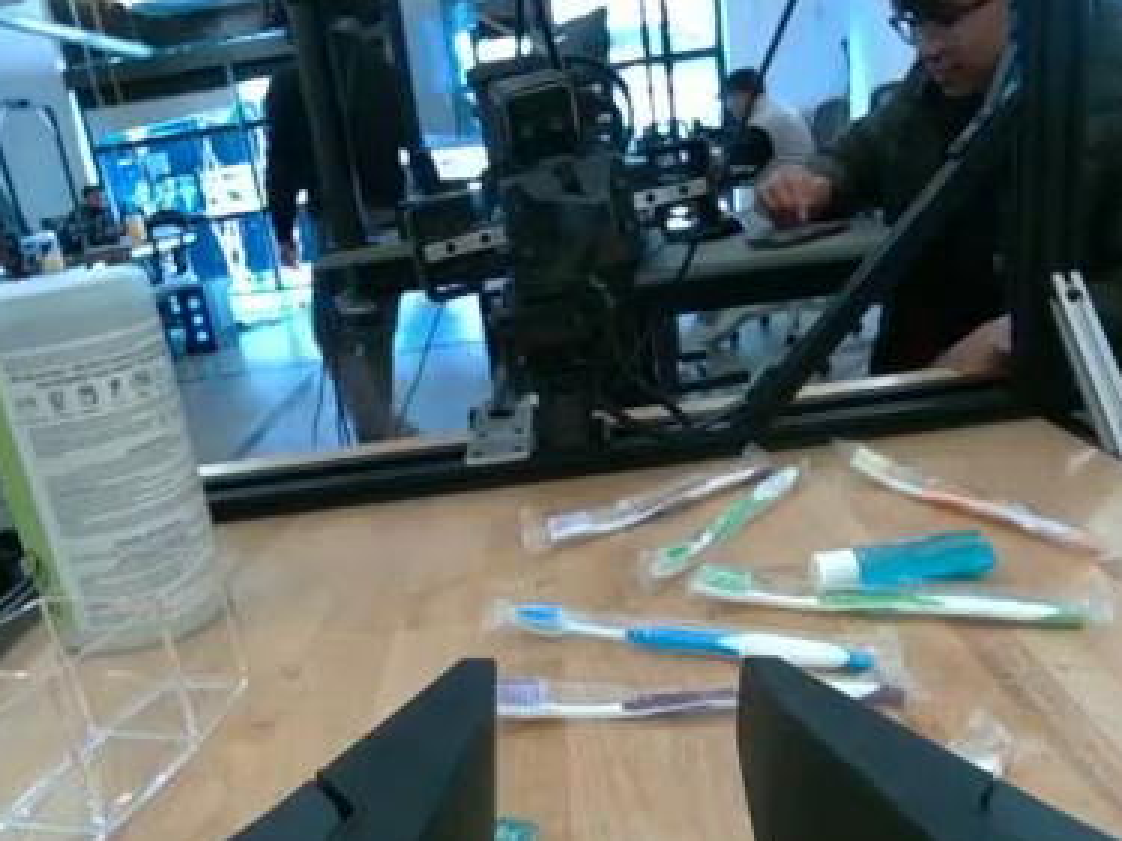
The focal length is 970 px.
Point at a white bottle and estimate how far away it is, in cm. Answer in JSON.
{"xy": [58, 333], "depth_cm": 50.3}
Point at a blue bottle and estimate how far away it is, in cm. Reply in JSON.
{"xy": [949, 555], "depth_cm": 49.9}
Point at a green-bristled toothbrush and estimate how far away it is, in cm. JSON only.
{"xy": [665, 561], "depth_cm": 57.3}
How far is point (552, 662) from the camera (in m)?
0.484
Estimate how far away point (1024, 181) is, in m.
0.669
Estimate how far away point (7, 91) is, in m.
4.752
